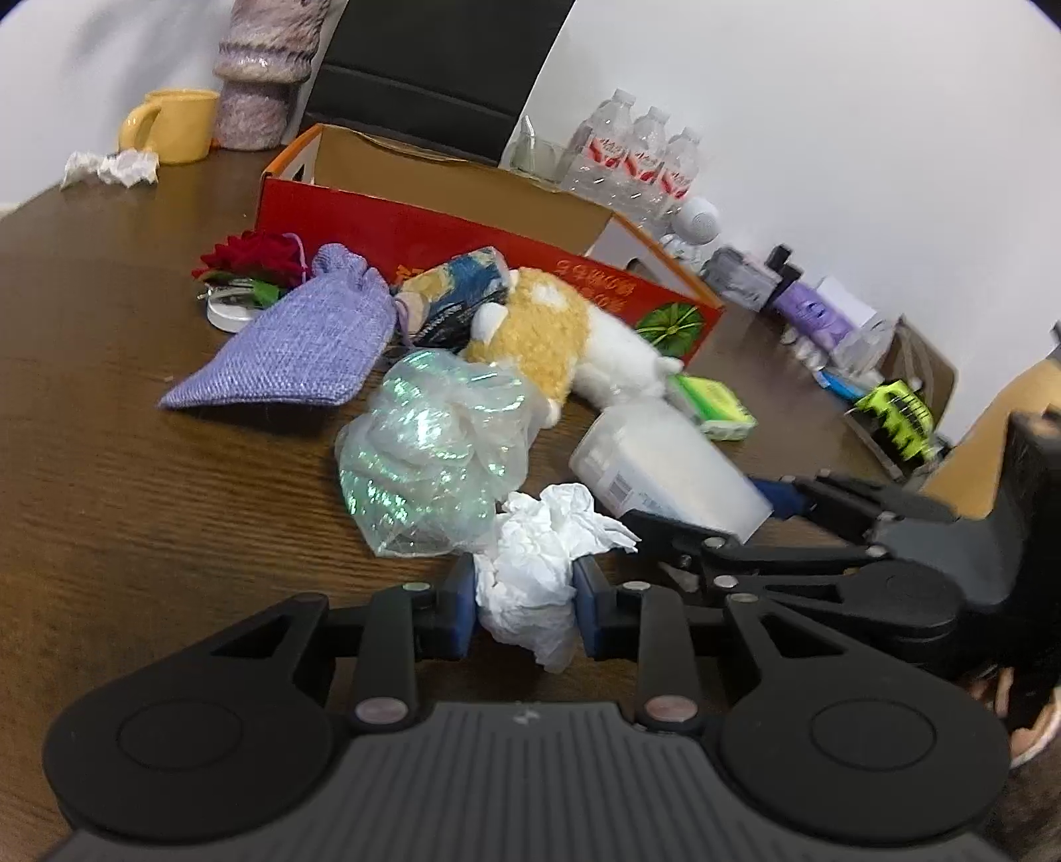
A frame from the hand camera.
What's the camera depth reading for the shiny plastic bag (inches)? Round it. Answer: 6 in.
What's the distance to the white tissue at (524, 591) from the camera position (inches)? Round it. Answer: 5 in.
